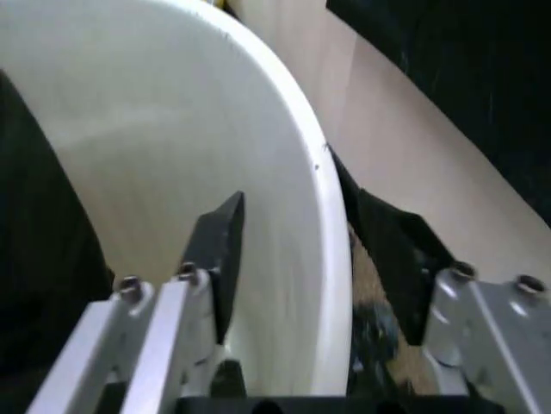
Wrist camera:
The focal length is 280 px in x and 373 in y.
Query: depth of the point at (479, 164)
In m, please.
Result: The depth is 0.232 m.
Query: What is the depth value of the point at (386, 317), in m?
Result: The depth is 0.359 m.
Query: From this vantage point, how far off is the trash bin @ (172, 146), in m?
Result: Around 0.186 m.
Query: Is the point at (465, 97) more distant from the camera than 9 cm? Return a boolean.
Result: true
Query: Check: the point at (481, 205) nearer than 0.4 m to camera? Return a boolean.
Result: true
